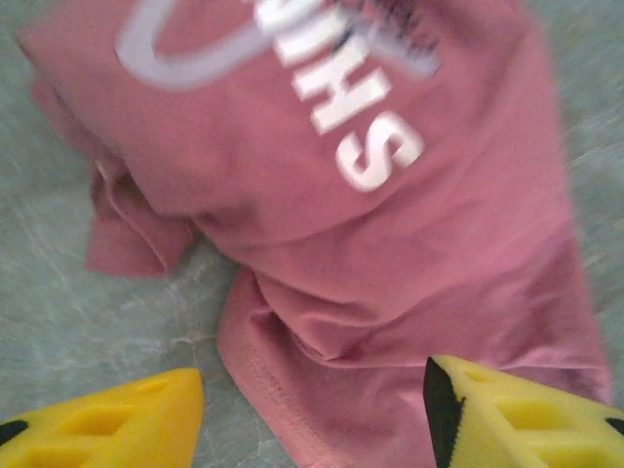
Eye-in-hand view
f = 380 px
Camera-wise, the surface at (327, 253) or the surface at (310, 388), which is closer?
That would be the surface at (327, 253).
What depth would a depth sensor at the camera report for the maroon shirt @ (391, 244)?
I'd say 15.9 centimetres.
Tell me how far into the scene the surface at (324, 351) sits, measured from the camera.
Estimated at 17.3 centimetres.
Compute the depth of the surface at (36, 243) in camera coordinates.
17.1 centimetres from the camera.
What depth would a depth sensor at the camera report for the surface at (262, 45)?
The surface at (262, 45) sits about 15.8 centimetres away.
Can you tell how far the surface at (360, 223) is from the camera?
15.4 centimetres from the camera.
